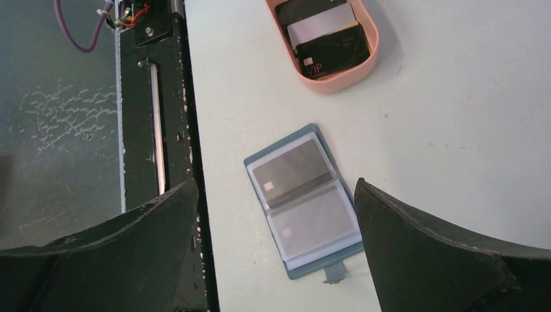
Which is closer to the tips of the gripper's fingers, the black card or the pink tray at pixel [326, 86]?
the pink tray
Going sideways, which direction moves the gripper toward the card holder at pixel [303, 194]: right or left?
right
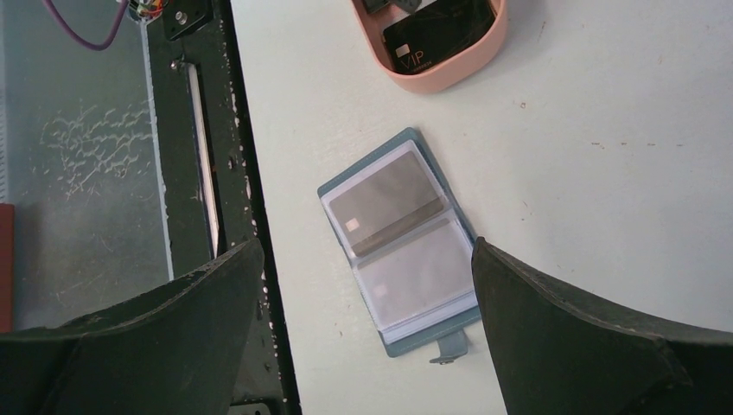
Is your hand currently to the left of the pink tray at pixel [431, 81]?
yes
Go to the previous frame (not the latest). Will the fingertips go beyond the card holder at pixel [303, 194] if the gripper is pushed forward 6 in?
yes
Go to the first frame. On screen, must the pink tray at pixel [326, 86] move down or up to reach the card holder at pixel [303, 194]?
down
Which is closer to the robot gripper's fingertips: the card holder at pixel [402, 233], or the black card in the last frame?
the card holder
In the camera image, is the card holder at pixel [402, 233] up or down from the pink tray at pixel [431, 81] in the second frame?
down
